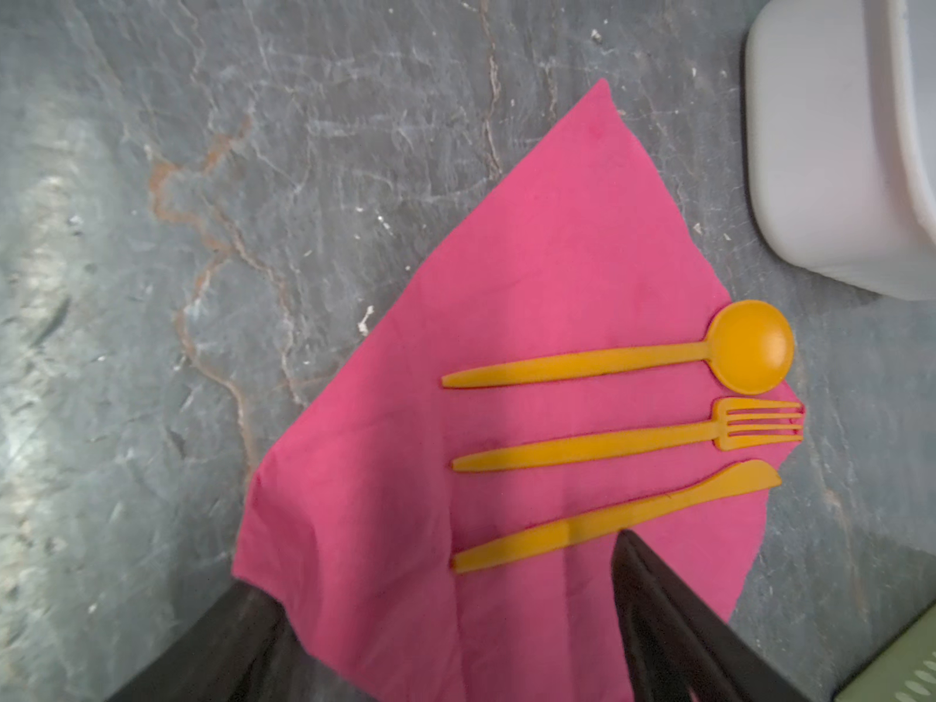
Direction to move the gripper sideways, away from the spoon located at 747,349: left.
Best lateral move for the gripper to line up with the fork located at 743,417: right.
